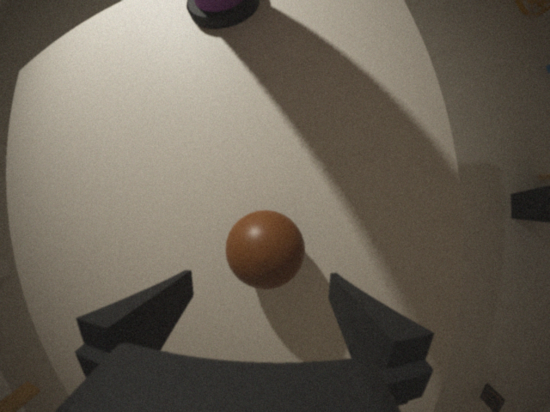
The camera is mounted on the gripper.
<question>camera to the ball seen at (x=265, y=250) distance pls
(Unit: cm) Don't use digits.</question>
<answer>seventeen centimetres</answer>
<question>Find the depth of the surface at (x=203, y=342). (Unit: cm) Don't use digits.</question>
<answer>twenty-four centimetres</answer>
<question>What's the distance between the surface at (x=495, y=245) and the surface at (x=521, y=145) in cm? Don't use digits.</question>
<answer>sixty-eight centimetres</answer>
<question>The surface at (x=277, y=160) or the surface at (x=495, y=245), which one's closer?</question>
<answer>the surface at (x=277, y=160)</answer>
<question>How far is the surface at (x=355, y=78) from where the picture was taken in cm? Don't use digits.</question>
<answer>twenty-two centimetres</answer>
<question>Between the surface at (x=355, y=78) and the ball seen at (x=265, y=250), what's the distance in cm? Don't use digits.</question>
<answer>twenty centimetres</answer>
<question>Could you estimate how far the surface at (x=521, y=145) is from the camera in cm? Don't use digits.</question>
<answer>ninety-two centimetres</answer>
